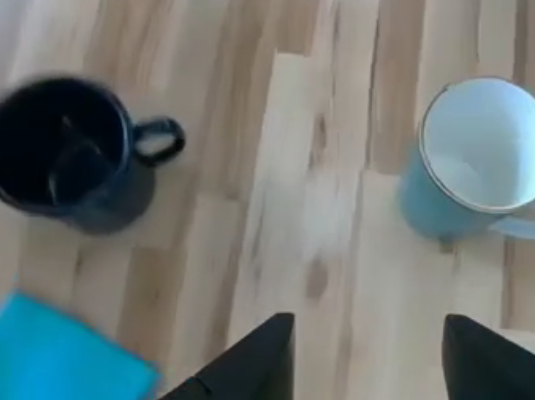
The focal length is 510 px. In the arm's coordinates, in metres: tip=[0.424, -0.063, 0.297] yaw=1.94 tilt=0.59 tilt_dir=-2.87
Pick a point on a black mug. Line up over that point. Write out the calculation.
Black mug: pixel (65, 160)
Where the gripper would land: (321, 368)
Gap right in the picture ~ -0.210 m
Gap up in the picture ~ 0.166 m
Picture right, in the arm's axes = (cos(yaw), sin(yaw)) = (cos(1.94), sin(1.94)) = (-0.361, 0.933)
Picture up, in the arm's axes = (-sin(yaw), cos(yaw)) = (-0.933, -0.361)
Move = gap right * picture right + gap up * picture up = -0.210 * (-0.361, 0.933) + 0.166 * (-0.933, -0.361) = (-0.079, -0.256) m
New position = tip + move = (0.424, -0.063) + (-0.079, -0.256) = (0.345, -0.319) m
Distance to move = sqrt((-0.079)**2 + (-0.256)**2) = 0.268 m
Lined up already (within 0.02 m)? 0.268 >= 0.02, so no
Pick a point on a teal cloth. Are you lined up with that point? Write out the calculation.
Teal cloth: pixel (54, 383)
Where the gripper would land: (321, 368)
Gap right in the picture ~ -0.197 m
Gap up in the picture ~ -0.011 m
Picture right, in the arm's axes = (cos(yaw), sin(yaw)) = (cos(1.94), sin(1.94)) = (-0.361, 0.933)
Picture up, in the arm's axes = (-sin(yaw), cos(yaw)) = (-0.933, -0.361)
Move = gap right * picture right + gap up * picture up = -0.197 * (-0.361, 0.933) + (-0.011) * (-0.933, -0.361) = (0.081, -0.180) m
New position = tip + move = (0.424, -0.063) + (0.081, -0.180) = (0.505, -0.243) m
Distance to move = sqrt(0.081**2 + (-0.180)**2) = 0.197 m
Lined up (within 0.02 m)? 0.197 >= 0.02, so no
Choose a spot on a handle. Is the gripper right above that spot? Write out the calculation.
Handle: pixel (163, 127)
Where the gripper would land: (321, 368)
Gap right in the picture ~ -0.120 m
Gap up in the picture ~ 0.176 m
Picture right, in the arm's axes = (cos(yaw), sin(yaw)) = (cos(1.94), sin(1.94)) = (-0.361, 0.933)
Picture up, in the arm's axes = (-sin(yaw), cos(yaw)) = (-0.933, -0.361)
Move = gap right * picture right + gap up * picture up = -0.120 * (-0.361, 0.933) + 0.176 * (-0.933, -0.361) = (-0.121, -0.175) m
New position = tip + move = (0.424, -0.063) + (-0.121, -0.175) = (0.303, -0.238) m
Distance to move = sqrt((-0.121)**2 + (-0.175)**2) = 0.213 m
Lined up (within 0.02 m)? 0.213 >= 0.02, so no
